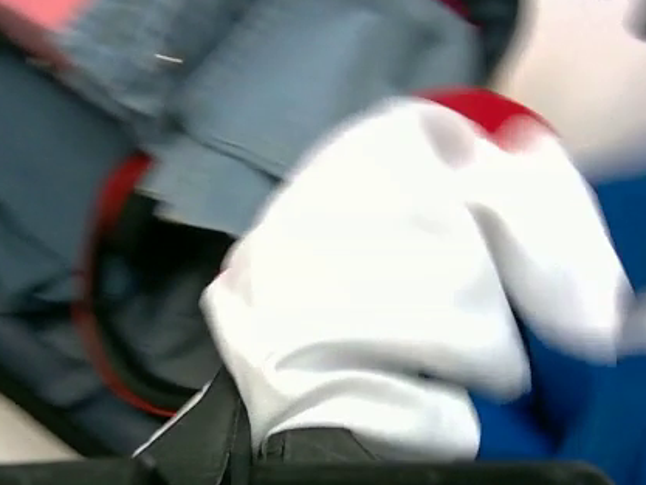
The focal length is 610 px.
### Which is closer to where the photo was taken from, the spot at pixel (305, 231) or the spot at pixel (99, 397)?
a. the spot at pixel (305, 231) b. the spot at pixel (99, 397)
a

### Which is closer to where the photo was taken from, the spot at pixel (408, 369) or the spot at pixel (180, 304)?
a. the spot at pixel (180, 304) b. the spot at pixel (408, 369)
b

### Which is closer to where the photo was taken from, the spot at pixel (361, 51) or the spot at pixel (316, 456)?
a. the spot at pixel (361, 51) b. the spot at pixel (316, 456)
b

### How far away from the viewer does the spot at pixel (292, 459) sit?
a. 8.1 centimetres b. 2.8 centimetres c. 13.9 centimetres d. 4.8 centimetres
a

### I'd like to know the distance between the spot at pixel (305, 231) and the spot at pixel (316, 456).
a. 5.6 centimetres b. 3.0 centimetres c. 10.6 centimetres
a

